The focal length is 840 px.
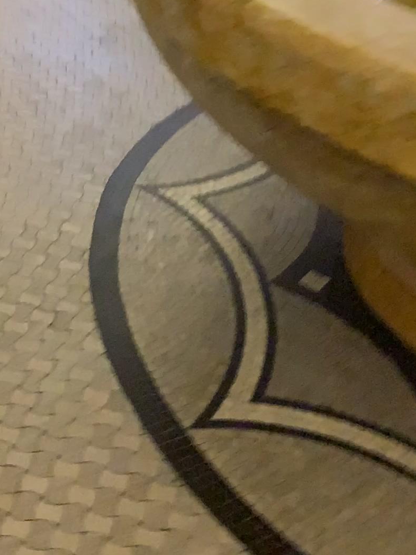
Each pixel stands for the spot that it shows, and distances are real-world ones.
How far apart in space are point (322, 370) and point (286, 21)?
2.78 ft

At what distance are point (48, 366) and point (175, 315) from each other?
27 centimetres

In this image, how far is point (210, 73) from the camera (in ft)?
3.23

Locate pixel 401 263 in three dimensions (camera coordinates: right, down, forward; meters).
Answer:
(0.37, -0.03, 1.62)

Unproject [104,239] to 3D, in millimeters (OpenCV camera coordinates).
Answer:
(-220, -79, 1761)

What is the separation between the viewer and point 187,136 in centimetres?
207

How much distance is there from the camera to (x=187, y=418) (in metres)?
1.42

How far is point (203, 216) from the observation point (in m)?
1.85

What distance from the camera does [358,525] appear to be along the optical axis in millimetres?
1305

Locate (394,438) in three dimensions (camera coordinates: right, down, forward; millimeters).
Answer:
(308, 267, 1431)

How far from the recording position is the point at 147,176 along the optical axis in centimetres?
195

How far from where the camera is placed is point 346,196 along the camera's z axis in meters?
0.91

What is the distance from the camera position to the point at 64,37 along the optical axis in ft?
8.01

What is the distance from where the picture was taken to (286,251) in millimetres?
1787
